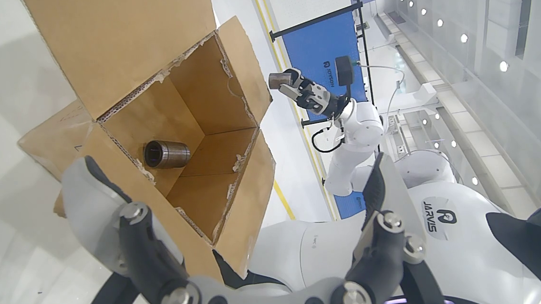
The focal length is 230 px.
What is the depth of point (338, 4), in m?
2.550
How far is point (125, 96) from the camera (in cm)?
22.5
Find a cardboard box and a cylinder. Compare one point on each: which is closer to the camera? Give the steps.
Cardboard box: pixel (127, 25), depth ~ 21.6 cm
Cylinder: pixel (159, 154), depth ~ 41.3 cm
Depths: 21.6 < 41.3
Closer: cardboard box
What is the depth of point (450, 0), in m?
5.133
